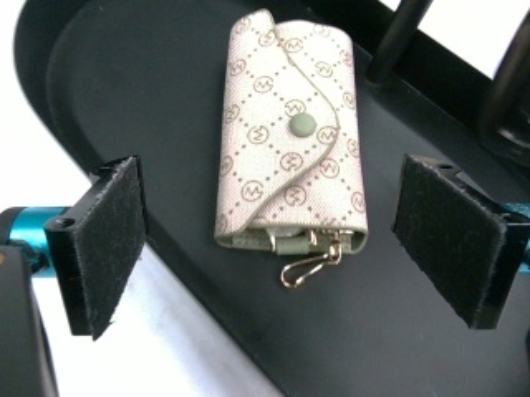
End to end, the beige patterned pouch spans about twelve centimetres.
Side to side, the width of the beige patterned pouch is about six centimetres.
